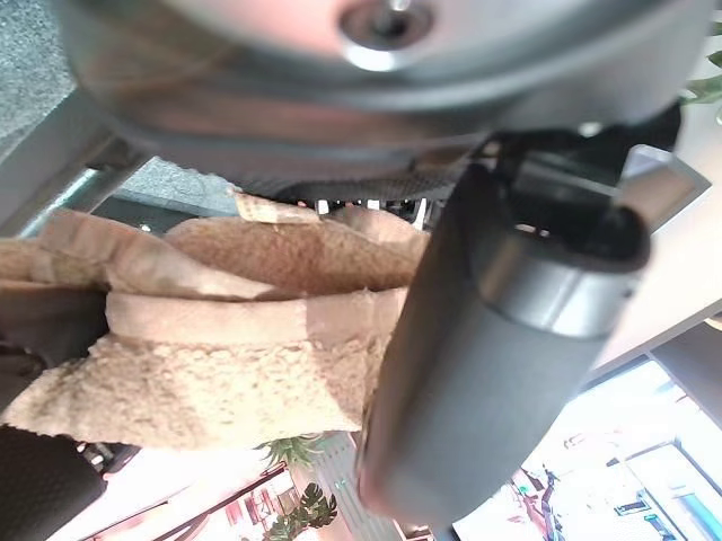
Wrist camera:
Pixel <95, 485>: how much farther than pixel <634, 221>? Round it. -> I'd say 11 centimeters.
Camera distance of pixel <153, 42>? Round it. -> Depth: 5 centimeters.
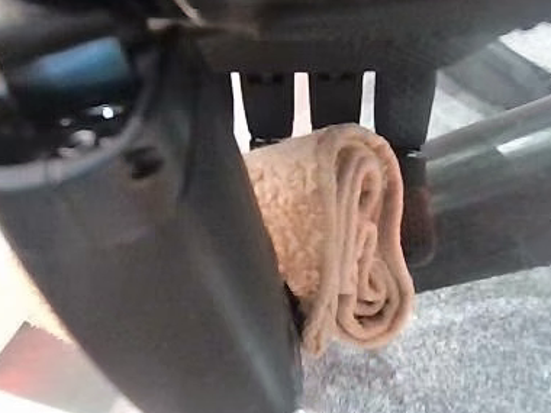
Pixel <308, 274>: how much farther than pixel <79, 77>? Round it. -> I'd say 4 centimeters.
Camera distance of pixel <290, 52>? Round it. -> Depth: 7 centimeters.
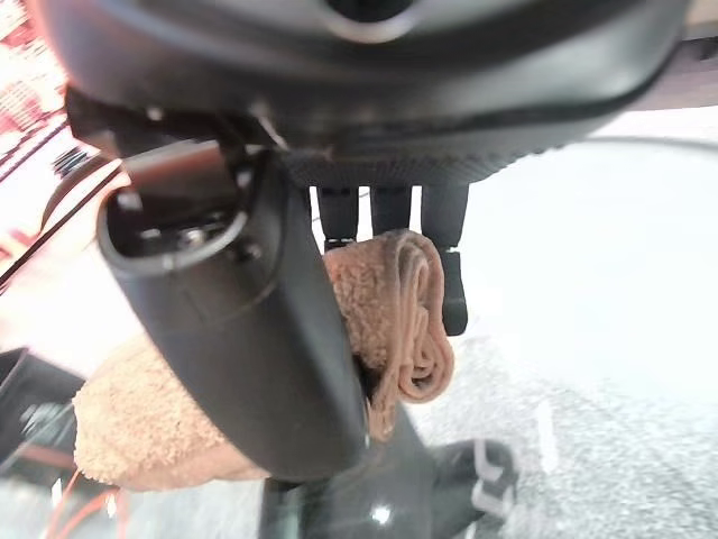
Pixel <614, 241>: how much farther than pixel <514, 437>? Round it. -> I'd say 2 centimeters.
Camera distance of pixel <386, 236>? Round it. -> Depth: 9 centimeters.
